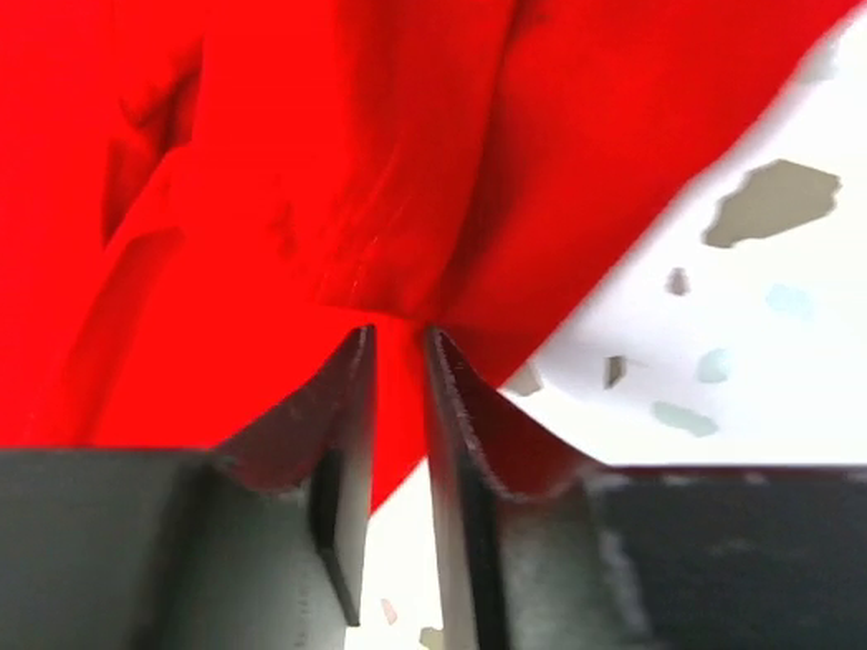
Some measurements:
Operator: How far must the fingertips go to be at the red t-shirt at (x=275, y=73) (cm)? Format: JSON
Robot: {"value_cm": 6.8}
